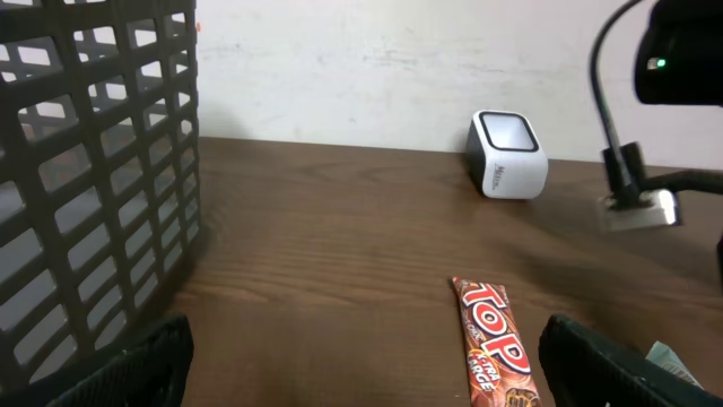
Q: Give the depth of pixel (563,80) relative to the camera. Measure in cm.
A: Maybe 57.0 centimetres.
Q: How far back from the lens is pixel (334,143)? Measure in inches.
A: It's 24.5 inches away.
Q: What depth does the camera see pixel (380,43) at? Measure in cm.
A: Looks like 53.8 centimetres.
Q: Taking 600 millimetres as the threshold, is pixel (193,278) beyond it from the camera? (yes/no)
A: No.
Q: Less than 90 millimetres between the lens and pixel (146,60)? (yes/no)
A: No.
